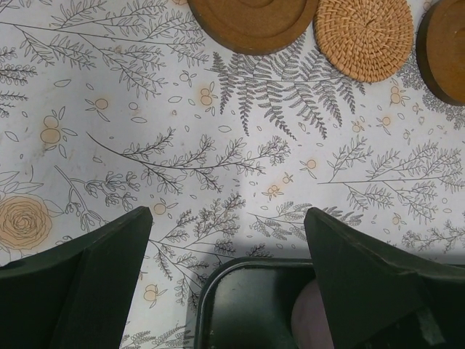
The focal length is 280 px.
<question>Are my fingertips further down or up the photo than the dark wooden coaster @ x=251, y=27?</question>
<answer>down</answer>
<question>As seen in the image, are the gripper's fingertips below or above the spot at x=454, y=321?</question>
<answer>above</answer>
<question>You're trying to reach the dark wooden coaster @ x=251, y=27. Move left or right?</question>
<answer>right</answer>
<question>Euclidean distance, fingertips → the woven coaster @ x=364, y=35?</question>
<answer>213mm</answer>
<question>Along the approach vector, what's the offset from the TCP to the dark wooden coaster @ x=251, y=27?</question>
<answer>152mm</answer>
